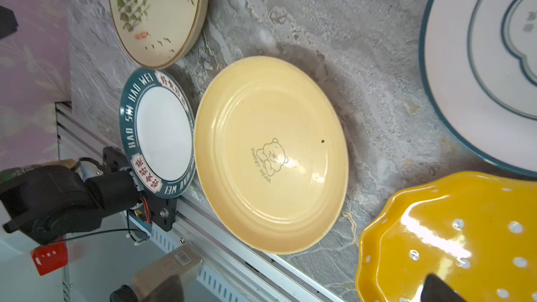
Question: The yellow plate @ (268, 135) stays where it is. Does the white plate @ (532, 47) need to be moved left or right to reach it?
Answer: left

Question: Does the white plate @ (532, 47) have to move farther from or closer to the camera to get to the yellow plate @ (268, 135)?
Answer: farther

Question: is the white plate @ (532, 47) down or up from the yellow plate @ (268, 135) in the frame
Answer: up

